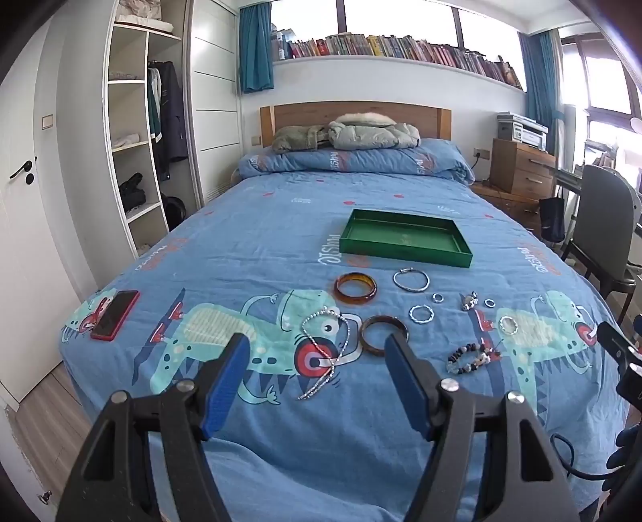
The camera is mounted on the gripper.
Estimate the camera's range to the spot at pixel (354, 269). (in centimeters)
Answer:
48.7 cm or so.
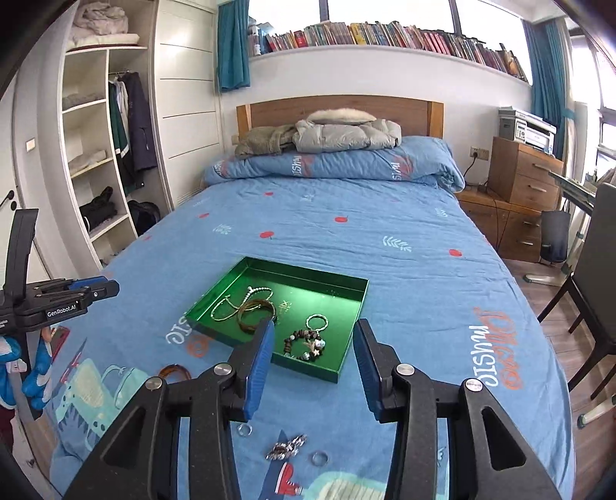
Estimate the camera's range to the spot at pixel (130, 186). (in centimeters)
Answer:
112.4 cm or so.
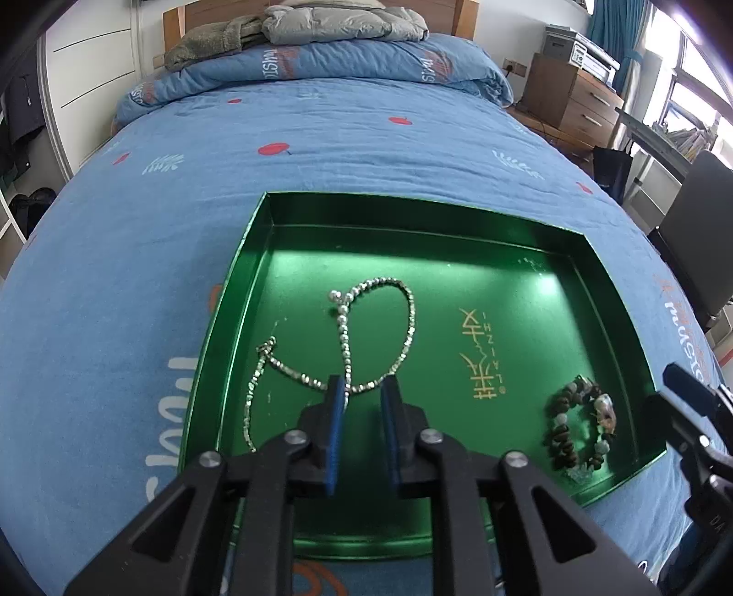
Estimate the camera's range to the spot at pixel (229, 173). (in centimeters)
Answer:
27.5 cm or so.
